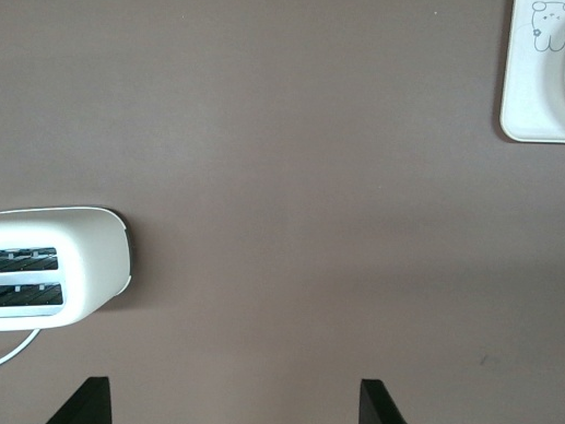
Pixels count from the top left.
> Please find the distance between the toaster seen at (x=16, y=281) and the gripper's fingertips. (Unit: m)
The gap from the gripper tips to the toaster seen at (x=16, y=281) is around 0.446 meters.
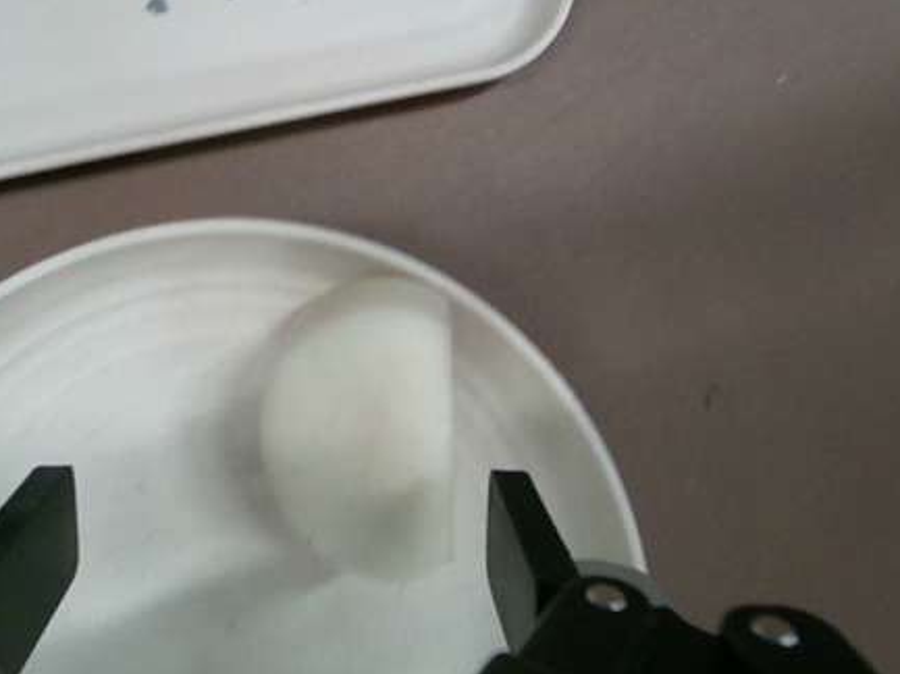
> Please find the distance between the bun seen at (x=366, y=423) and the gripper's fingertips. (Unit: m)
The gap from the gripper tips to the bun seen at (x=366, y=423) is around 0.029 meters.
